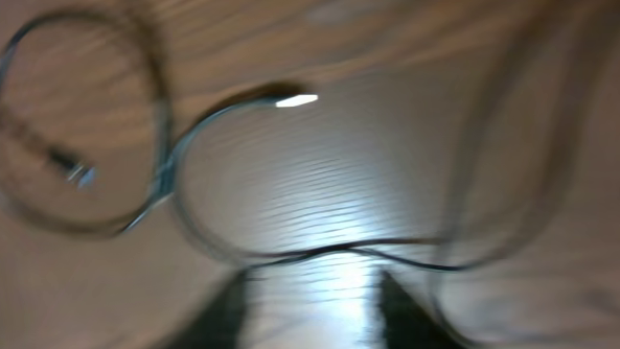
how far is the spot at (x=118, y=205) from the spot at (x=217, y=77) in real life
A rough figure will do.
~147 mm

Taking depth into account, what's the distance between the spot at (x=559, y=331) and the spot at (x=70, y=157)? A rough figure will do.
~413 mm

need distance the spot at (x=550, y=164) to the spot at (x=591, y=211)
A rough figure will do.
~43 mm

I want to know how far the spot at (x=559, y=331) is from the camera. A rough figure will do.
~255 mm

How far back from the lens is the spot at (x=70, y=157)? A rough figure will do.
~281 mm

